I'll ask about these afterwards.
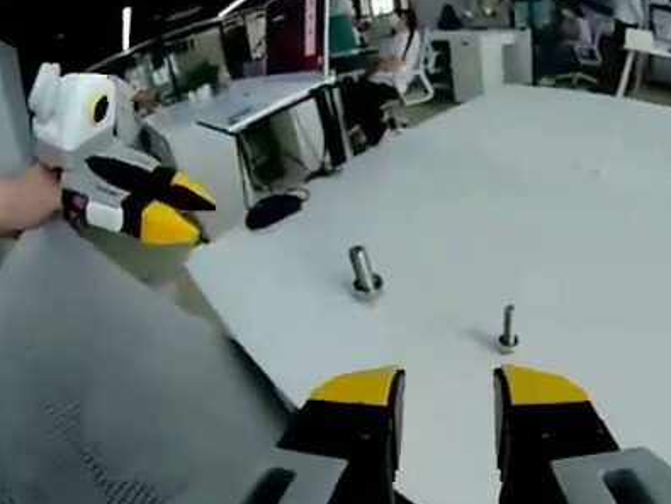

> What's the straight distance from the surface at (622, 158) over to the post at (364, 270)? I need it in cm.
Approximately 54.6 cm.
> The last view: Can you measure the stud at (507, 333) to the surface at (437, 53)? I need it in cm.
Approximately 413.5 cm.
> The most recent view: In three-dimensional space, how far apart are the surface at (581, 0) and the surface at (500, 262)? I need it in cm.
Approximately 588.1 cm.
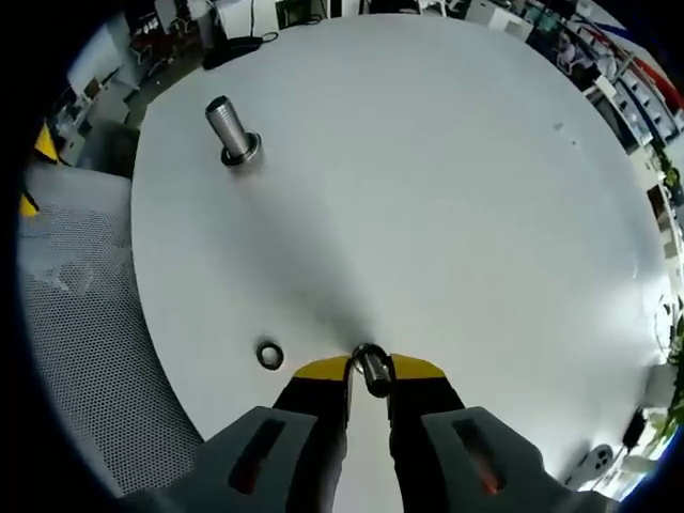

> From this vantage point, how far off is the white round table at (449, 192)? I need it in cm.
Approximately 15.8 cm.
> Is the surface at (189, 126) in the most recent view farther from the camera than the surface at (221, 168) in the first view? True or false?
False.
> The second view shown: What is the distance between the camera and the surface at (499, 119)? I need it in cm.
Approximately 19.0 cm.
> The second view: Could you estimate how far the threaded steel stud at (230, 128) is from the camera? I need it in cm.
Approximately 11.4 cm.
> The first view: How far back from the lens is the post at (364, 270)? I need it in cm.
Approximately 39.0 cm.
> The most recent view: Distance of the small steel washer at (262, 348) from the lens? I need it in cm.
Approximately 12.5 cm.
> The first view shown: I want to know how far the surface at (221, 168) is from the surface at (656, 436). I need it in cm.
Approximately 225.5 cm.
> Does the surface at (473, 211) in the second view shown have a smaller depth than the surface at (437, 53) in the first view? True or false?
True.
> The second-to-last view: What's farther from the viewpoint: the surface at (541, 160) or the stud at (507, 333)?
The surface at (541, 160).
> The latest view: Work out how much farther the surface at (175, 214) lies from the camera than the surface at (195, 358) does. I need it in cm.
Approximately 2.5 cm.
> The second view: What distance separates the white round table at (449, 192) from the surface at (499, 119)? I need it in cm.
Approximately 14.9 cm.
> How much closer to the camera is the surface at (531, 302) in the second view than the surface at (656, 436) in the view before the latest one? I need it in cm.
3.0 cm.
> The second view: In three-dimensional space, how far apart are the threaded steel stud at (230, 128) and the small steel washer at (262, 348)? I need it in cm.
Approximately 14.6 cm.
